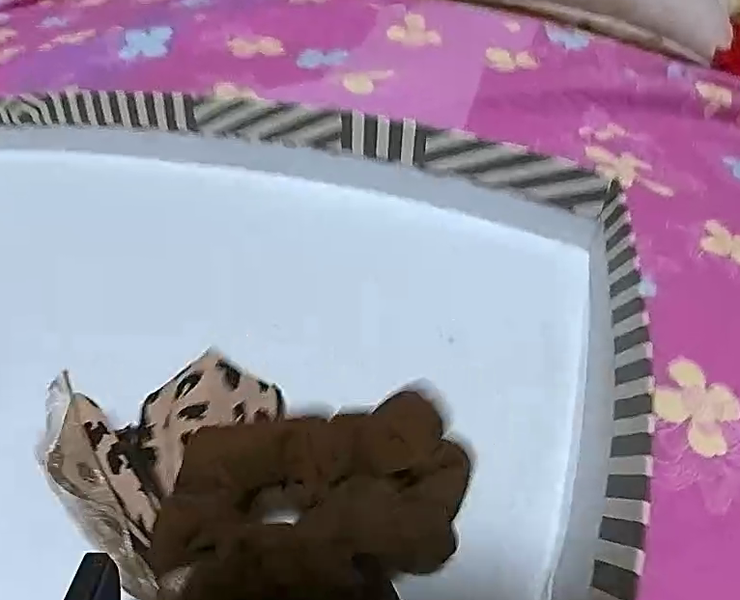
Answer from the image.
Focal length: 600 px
what is distance of the spot at pixel <325, 7> to the camera
[millimetres] Digits only.
494
Give me the direct distance from the spot at pixel <506, 368> to the spot at pixel <109, 22>. [millimetres] Digits only.
494
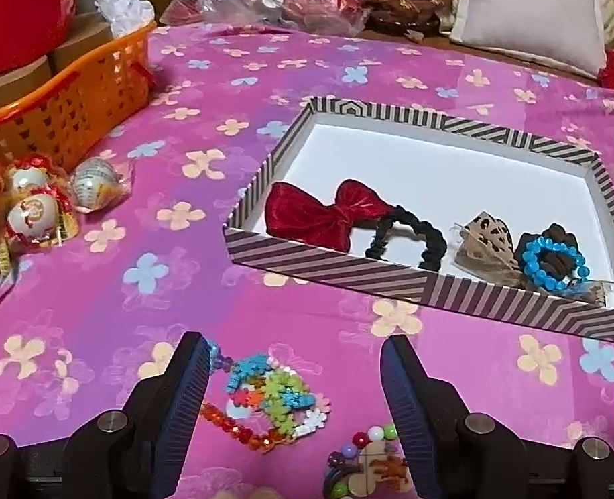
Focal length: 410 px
what is distance of the spot at pixel <338, 159> to the camera
[millimetres] Digits only.
405
Give me the direct distance from the spot at pixel <338, 159> to the spot at pixel <464, 333>. [millimetres] Digits only.
217
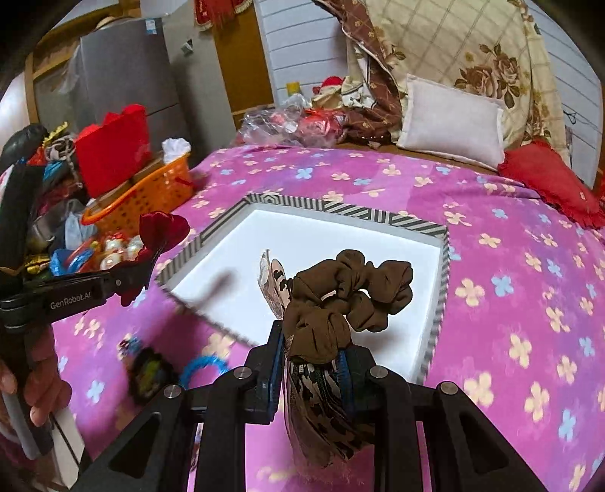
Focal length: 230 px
what is distance of the spot at pixel <301, 409> to the camera
[millimetres] Digits only.
92
Give me the direct distance from the spot at pixel <441, 432> to the spot at pixel <351, 449>. [millimetres] Digits only.
54
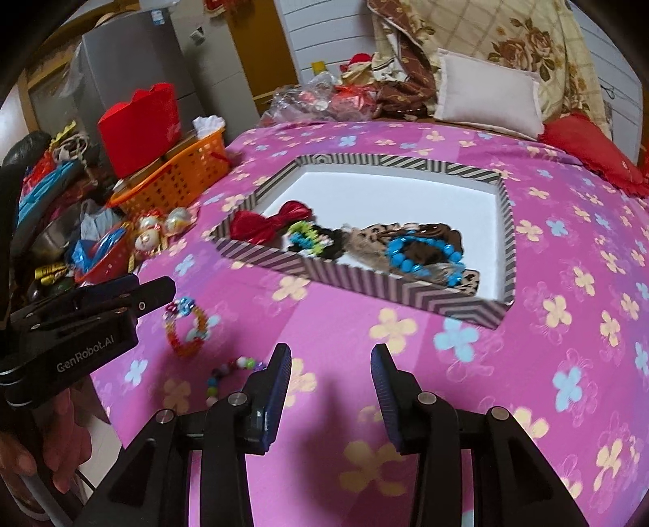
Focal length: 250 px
what is distance of the spot at pixel <520, 153> to the camera
[millimetres] Digits only.
333
Give me the direct distance from the spot at pixel <352, 281> to the spot at pixel <266, 268>. [millimetres] Digits only.
110
